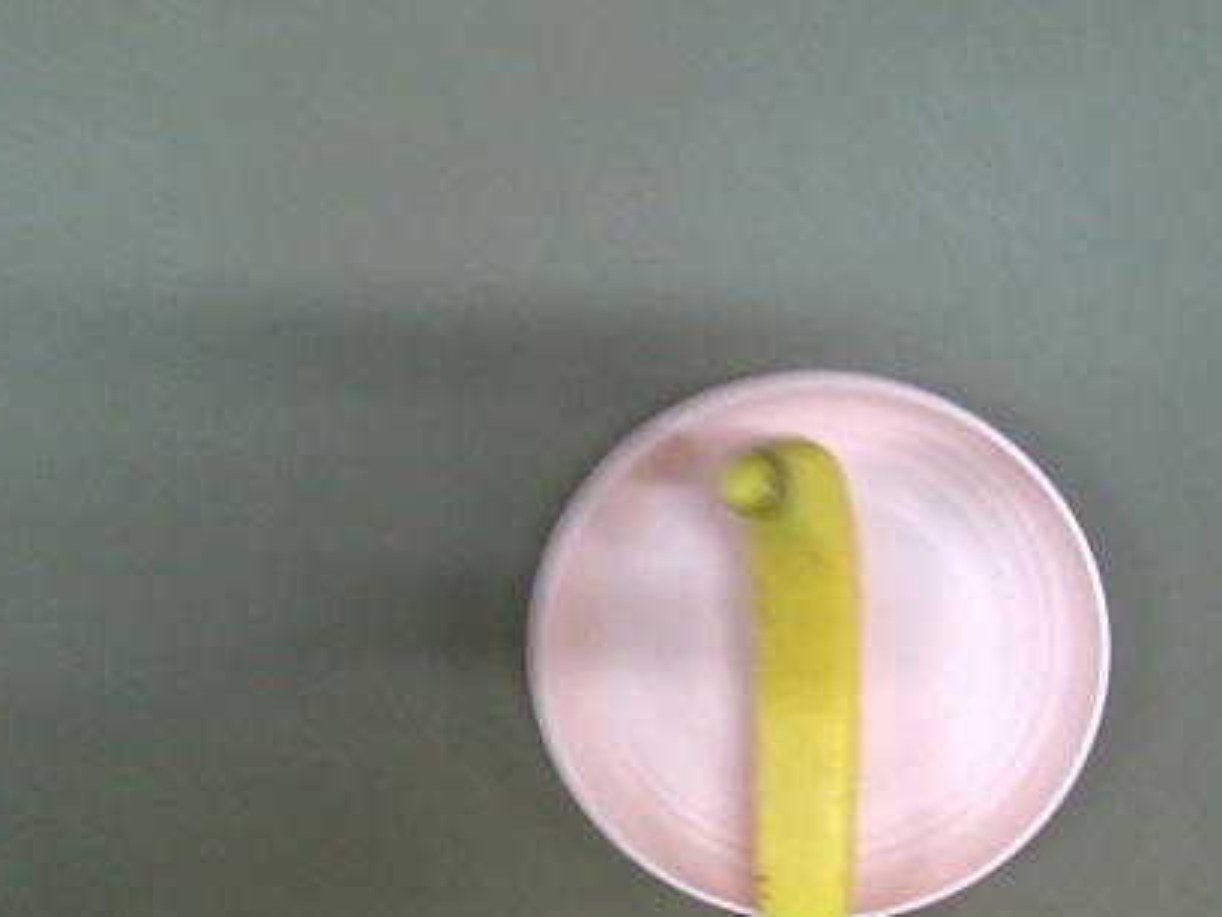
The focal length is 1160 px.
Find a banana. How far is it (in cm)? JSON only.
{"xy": [804, 705], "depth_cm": 37.7}
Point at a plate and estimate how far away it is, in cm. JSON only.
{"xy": [983, 639], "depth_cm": 40.6}
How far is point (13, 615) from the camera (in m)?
0.433
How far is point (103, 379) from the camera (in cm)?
41.2
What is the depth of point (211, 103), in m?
0.390
